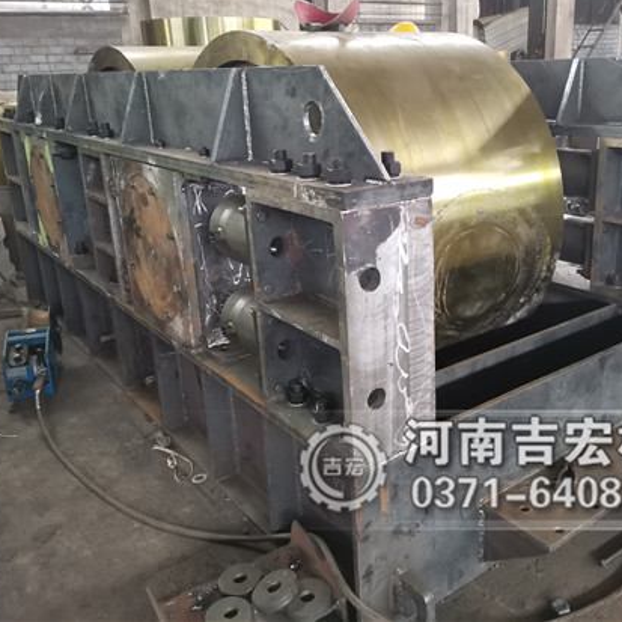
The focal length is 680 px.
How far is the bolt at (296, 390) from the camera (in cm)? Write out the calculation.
Opposite edges: (297, 377), (297, 406)
Real size ≈ 8.9 cm
Size in pixels = 406 - 377 = 29 px
Depth = focal length × real size / size in pixels = 680 × 8.9 / 29 = 208.7 cm
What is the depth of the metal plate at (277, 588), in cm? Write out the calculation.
Opposite edges: (252, 591), (298, 591)
Real size ≈ 13.0 cm
Size in pixels = 298 - 252 = 46 px
Depth = focal length × real size / size in pixels = 680 × 13.0 / 46 = 192.2 cm
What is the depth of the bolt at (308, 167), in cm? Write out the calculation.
Opposite edges: (295, 167), (321, 167)
Real size ≈ 6.5 cm
Size in pixels = 321 - 295 = 26 px
Depth = focal length × real size / size in pixels = 680 × 6.5 / 26 = 170.0 cm
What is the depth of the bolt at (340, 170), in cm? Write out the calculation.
Opposite edges: (324, 176), (352, 176)
Real size ≈ 6.4 cm
Size in pixels = 352 - 324 = 28 px
Depth = focal length × real size / size in pixels = 680 × 6.4 / 28 = 155.4 cm
